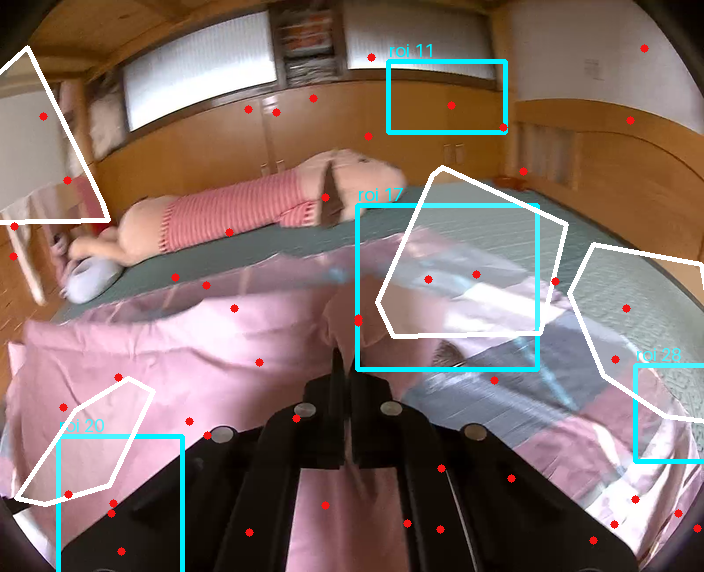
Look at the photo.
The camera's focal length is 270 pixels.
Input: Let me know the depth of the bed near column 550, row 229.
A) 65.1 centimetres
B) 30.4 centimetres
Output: A
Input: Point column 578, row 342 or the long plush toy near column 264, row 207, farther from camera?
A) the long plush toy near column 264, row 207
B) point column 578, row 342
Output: A
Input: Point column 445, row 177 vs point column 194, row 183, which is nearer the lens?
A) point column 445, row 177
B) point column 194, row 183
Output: B
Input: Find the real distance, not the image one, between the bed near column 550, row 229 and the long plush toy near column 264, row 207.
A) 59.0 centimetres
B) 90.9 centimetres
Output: B
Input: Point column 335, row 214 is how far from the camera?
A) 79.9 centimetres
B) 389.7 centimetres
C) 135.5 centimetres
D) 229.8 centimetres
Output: A
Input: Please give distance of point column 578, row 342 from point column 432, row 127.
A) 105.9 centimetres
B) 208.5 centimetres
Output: A
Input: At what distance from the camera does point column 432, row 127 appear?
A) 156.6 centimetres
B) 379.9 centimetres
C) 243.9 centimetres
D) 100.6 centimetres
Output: D
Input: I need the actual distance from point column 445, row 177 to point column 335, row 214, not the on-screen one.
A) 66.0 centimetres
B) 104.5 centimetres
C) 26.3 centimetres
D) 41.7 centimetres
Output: A
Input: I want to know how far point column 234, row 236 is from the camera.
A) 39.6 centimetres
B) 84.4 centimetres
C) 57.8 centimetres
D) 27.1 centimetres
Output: B
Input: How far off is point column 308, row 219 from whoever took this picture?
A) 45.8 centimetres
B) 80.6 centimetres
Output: B
